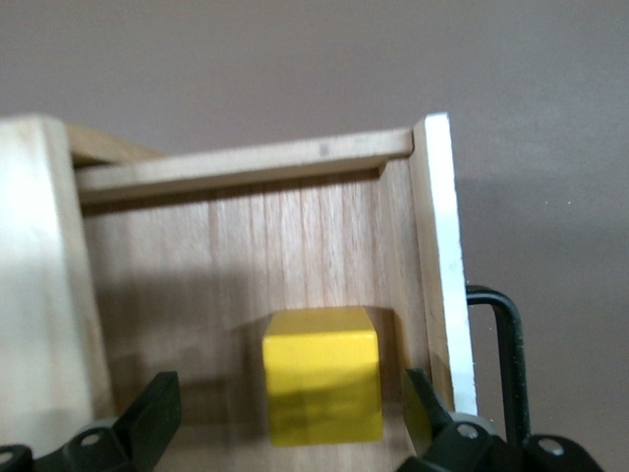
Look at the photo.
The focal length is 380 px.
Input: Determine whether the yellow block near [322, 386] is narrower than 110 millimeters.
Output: Yep.
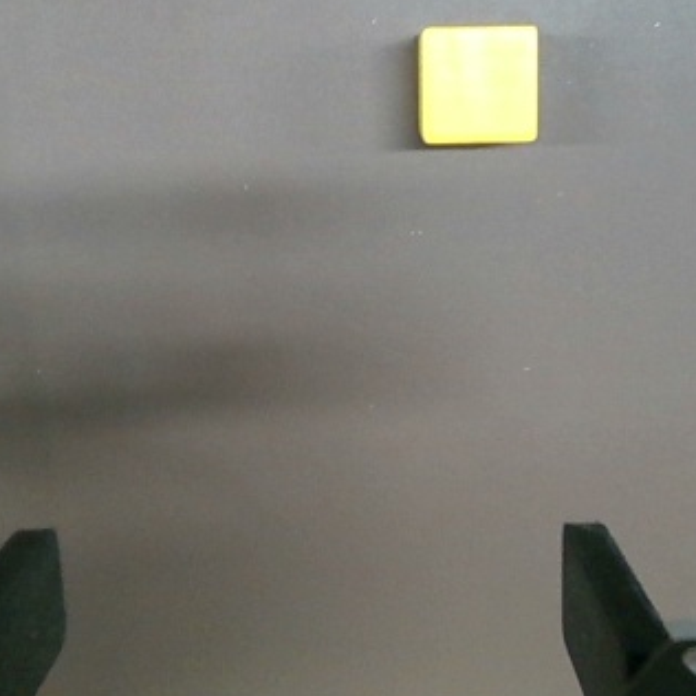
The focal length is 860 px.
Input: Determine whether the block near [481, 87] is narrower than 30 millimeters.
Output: Nope.
